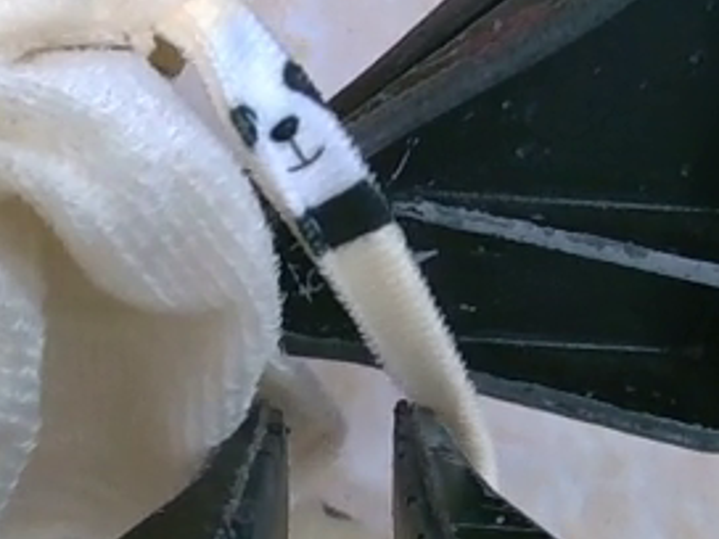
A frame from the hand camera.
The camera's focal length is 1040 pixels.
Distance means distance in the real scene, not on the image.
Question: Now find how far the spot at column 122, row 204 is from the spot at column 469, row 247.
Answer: 2.0 in

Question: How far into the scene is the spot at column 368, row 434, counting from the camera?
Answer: 8.9 in

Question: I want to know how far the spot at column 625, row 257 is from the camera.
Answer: 4.9 in

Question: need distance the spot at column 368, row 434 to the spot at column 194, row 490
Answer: 4.7 in

